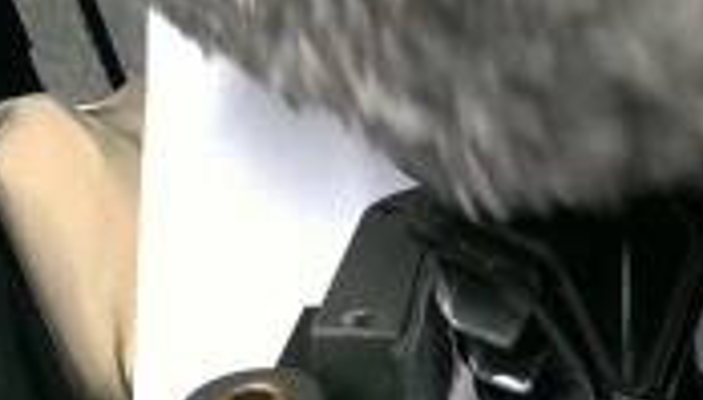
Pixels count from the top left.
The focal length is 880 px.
How far does the camera sit from the small dark ridged clip at <575, 381> in m? Number only.
0.080
Depth reading at the surface at <70, 325> in m? Number only.
0.269
How far from the surface at <228, 147> is the small dark ridged clip at <575, 381> in m? Number only.
0.094
How far do you reckon the surface at <82, 309> is from the surface at <159, 301> in m? Number only.
0.133
camera to the surface at <692, 248> distance pls
I need it in m. Number only.
0.075
Is the gap between the camera and the surface at <14, 292> smaller than 0.5 metres? Yes or no?
yes
